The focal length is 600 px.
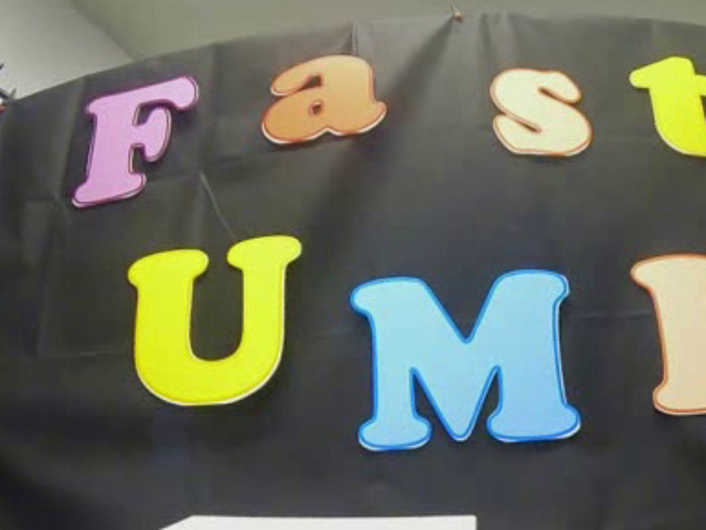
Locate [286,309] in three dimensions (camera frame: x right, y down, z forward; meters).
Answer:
(-0.110, 0.081, 0.972)

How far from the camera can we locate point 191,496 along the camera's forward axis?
874 mm

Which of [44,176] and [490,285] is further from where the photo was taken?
[44,176]

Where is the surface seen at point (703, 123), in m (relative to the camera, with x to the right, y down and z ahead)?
(0.659, -0.361, 0.982)

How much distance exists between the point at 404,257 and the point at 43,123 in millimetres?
925

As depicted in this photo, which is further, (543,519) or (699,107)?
(699,107)

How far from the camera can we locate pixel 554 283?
0.91m

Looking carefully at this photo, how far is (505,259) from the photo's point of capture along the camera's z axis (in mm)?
945

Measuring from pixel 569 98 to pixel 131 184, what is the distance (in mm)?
859

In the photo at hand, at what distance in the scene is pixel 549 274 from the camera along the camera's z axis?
3.025ft

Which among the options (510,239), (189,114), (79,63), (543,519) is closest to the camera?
(543,519)

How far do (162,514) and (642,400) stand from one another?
0.82 m

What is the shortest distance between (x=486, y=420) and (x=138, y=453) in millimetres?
593

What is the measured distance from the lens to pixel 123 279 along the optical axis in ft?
3.39

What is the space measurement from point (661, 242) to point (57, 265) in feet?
3.66

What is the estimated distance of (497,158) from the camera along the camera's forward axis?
1.02m

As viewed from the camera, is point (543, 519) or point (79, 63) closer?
point (543, 519)

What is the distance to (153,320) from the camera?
0.99m

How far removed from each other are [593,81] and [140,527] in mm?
1264

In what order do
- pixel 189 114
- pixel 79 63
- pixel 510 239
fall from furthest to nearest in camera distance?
pixel 79 63, pixel 189 114, pixel 510 239

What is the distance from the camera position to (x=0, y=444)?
3.057 feet

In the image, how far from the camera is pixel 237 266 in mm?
1015

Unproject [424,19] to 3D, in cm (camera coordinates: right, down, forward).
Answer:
(14.1, -62.9, 119.3)
